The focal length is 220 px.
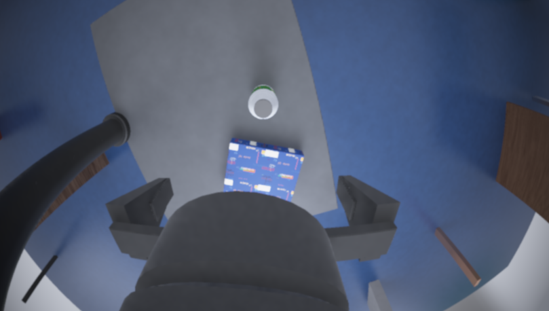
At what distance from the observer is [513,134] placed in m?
1.24

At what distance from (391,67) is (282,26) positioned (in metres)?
1.04

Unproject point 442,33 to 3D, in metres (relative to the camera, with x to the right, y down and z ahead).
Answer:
(1.145, -0.826, 1.064)

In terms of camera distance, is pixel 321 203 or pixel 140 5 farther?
pixel 321 203

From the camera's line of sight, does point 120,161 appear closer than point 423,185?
Yes

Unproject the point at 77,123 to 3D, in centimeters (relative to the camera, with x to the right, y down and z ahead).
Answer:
(-143.6, -23.3, 118.5)

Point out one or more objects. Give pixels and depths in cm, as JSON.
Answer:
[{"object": "box", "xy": [262, 168], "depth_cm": 52.0}, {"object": "bottle", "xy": [262, 104], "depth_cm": 34.8}]

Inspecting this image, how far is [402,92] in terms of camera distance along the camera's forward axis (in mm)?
1227

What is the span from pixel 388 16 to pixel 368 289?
250.3 centimetres

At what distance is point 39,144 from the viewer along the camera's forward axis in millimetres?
1207

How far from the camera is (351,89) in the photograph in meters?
1.21

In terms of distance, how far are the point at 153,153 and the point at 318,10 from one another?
108.7 centimetres

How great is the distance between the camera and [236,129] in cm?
51.5

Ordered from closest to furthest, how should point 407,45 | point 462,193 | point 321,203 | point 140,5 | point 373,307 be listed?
point 140,5 < point 321,203 < point 407,45 < point 462,193 < point 373,307

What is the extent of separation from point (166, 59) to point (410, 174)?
5.470 ft

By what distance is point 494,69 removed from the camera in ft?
3.75

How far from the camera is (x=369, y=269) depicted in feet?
6.12

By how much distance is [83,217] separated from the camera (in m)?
1.51
